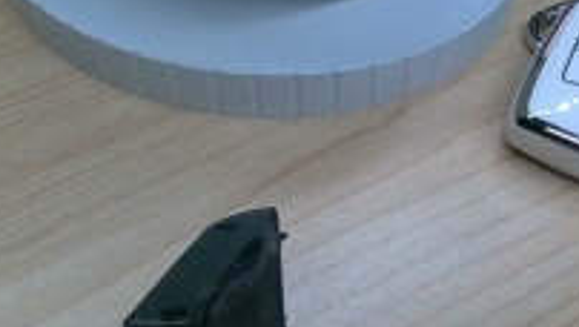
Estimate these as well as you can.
From where the picture was taken, the surface at x=511, y=107 is about 0.16 metres away.
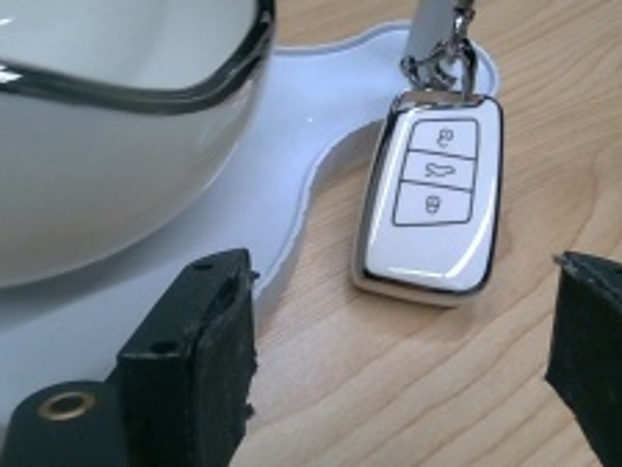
From where the picture was taken, the surface at x=109, y=194 is about 0.12 metres away.
